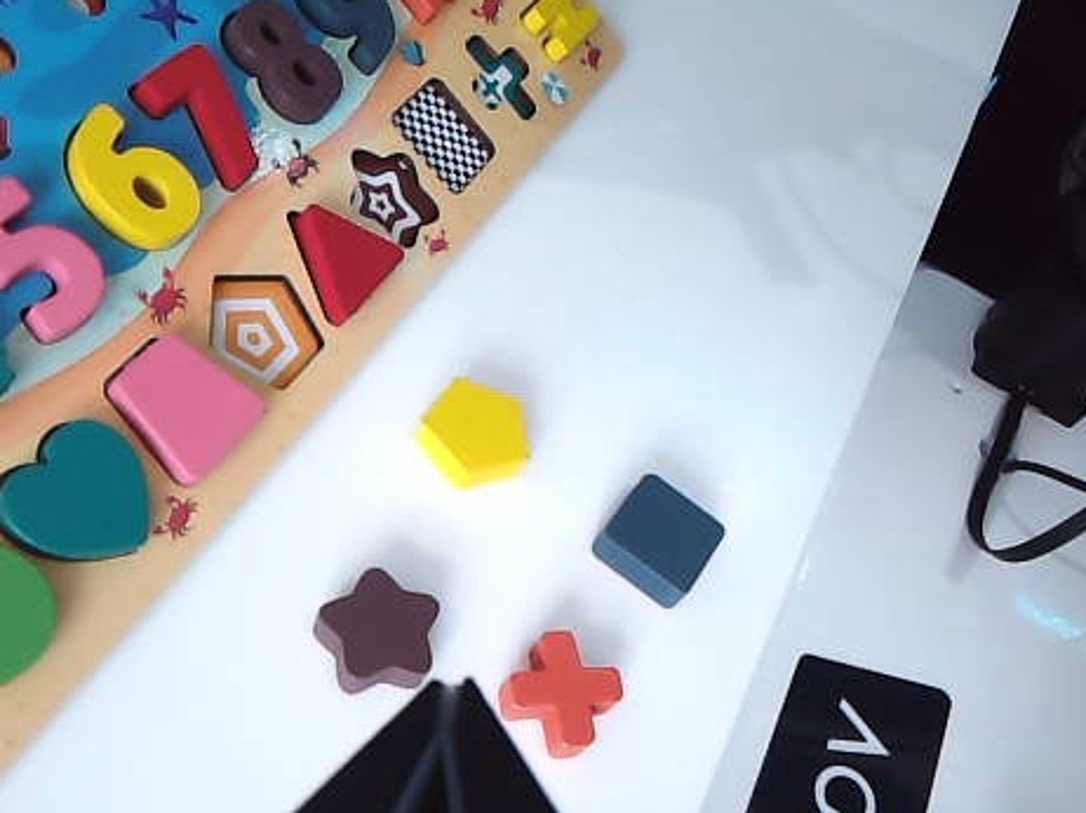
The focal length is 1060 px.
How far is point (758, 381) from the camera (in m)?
0.412
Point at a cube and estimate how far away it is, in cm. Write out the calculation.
Pixel: (659, 539)
Opposite edges: (619, 510), (700, 570)
Size in pixels = sqrt((700 - 619)**2 + (570 - 510)**2) = 101 px
Physical size ~ 3.2 cm
Depth = focal length * physical size / size in pixels = 1060 * 3.2 / 101 = 33.6 cm
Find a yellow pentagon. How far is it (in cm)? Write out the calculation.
Pixel: (471, 433)
Opposite edges: (439, 394), (516, 471)
Size in pixels = sqrt((516 - 439)**2 + (471 - 394)**2) = 109 px
Physical size ~ 3.5 cm
Depth = focal length * physical size / size in pixels = 1060 * 3.5 / 109 = 34.0 cm
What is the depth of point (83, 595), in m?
0.277
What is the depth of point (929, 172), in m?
0.515
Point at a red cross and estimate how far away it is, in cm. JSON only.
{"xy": [565, 691], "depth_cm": 31.1}
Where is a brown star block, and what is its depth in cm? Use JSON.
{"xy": [377, 626], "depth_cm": 30.1}
